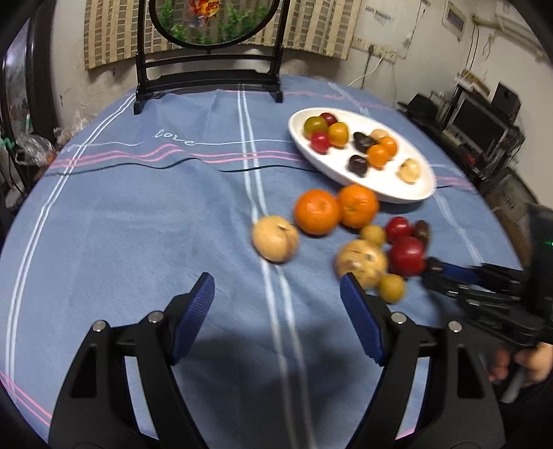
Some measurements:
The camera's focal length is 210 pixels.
Operator: How much distance separates the camera from point x=145, y=203 in inches? Leave out the unit.
Robot: 7.9
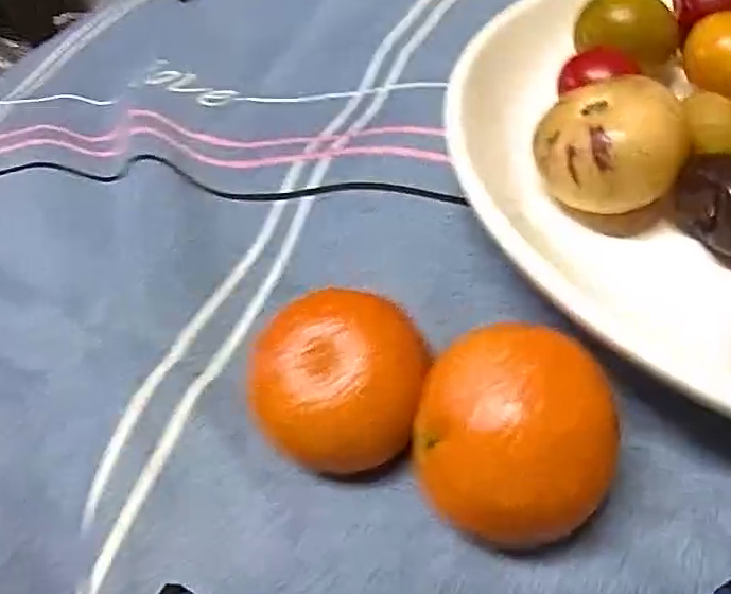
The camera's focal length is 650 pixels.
Operator: How much distance separates the camera from point x=445, y=425 in inches? Leave out the unit.
Robot: 4.9
